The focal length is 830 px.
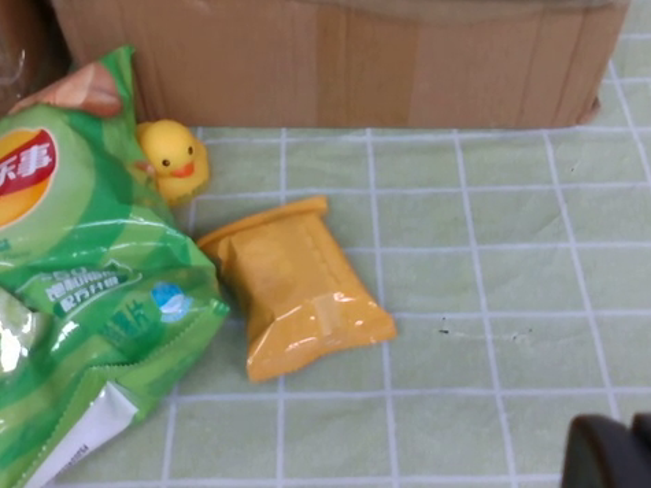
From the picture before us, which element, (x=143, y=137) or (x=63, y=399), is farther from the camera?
(x=143, y=137)

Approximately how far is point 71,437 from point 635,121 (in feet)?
1.124

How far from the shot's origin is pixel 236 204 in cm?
43.8

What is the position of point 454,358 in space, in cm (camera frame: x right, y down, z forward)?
(5.9, 5.2, 38.2)

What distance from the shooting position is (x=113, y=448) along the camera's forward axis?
13.97 inches

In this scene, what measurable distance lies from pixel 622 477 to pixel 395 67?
1.169 feet

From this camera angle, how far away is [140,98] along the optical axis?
0.452 metres

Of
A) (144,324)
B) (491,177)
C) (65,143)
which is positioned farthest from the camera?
(491,177)

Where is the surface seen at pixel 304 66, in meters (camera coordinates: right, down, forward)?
(-0.011, -0.092, 0.433)

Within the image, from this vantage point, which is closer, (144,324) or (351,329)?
(144,324)

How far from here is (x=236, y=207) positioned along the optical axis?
43.7cm

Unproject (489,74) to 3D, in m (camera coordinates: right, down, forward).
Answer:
(0.085, -0.087, 0.435)

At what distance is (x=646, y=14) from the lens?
1.748 feet

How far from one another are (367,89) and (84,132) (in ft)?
0.509

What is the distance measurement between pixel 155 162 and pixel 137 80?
0.192ft

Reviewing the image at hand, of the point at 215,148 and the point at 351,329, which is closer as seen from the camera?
the point at 351,329

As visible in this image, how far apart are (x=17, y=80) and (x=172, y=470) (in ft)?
0.698

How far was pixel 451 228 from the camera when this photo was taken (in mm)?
428

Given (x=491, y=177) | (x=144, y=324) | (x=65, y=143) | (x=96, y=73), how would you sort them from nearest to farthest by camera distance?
1. (x=144, y=324)
2. (x=65, y=143)
3. (x=96, y=73)
4. (x=491, y=177)

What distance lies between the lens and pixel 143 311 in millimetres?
312

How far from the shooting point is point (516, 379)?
375 millimetres

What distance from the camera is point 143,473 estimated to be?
348 millimetres

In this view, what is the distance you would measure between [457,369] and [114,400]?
0.497 ft
